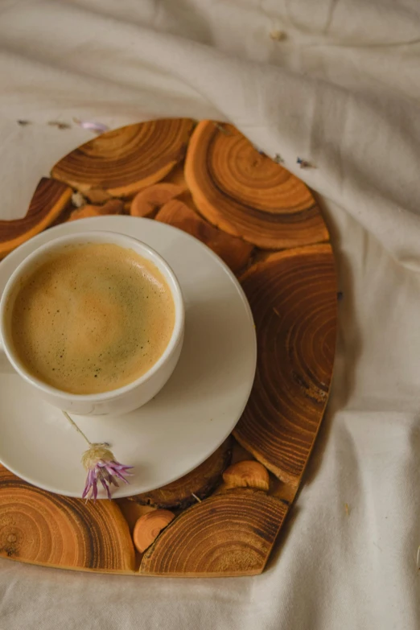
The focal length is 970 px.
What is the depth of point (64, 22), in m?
0.57
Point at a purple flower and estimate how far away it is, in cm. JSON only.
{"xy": [101, 470], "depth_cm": 42.7}
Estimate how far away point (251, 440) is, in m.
0.46
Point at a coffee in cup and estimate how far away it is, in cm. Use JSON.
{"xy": [91, 318], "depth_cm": 44.0}
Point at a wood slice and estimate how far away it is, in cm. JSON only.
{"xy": [289, 356], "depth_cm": 47.6}
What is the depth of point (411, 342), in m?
0.50
